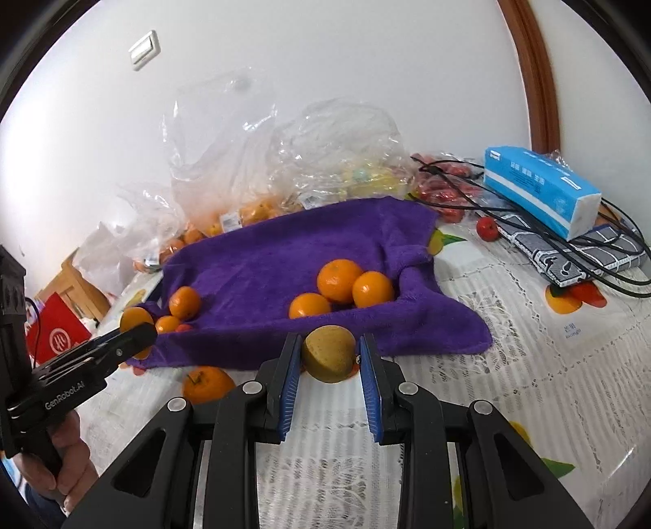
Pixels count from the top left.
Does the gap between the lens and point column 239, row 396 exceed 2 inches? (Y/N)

Y

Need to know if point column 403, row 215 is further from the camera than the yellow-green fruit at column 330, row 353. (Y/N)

Y

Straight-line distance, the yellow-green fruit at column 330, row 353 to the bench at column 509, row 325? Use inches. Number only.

5.6

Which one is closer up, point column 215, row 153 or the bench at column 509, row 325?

bench at column 509, row 325

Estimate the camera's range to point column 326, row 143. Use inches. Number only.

11.2

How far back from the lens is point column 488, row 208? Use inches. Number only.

9.6

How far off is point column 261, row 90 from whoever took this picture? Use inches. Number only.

10.6

